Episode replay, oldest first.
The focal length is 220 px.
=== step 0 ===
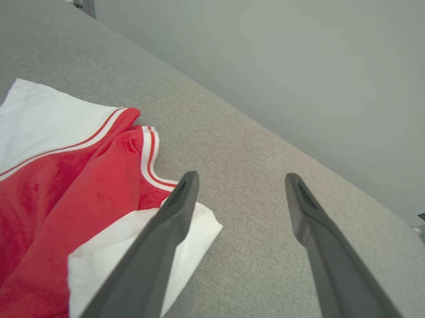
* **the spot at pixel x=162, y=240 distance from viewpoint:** 0.074 m
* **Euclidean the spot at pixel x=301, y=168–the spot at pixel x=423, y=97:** 0.244 m
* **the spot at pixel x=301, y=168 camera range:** 0.329 m
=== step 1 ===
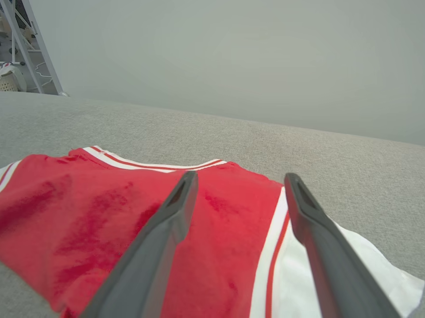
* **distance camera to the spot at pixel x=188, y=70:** 0.531 m
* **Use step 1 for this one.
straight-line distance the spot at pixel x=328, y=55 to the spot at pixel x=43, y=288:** 0.522 m
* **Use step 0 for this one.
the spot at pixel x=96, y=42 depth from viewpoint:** 0.346 m
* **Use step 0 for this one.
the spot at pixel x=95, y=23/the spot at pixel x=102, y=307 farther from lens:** the spot at pixel x=95, y=23
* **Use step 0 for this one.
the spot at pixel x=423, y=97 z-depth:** 0.324 m
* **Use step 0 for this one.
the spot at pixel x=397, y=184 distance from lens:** 0.443 m
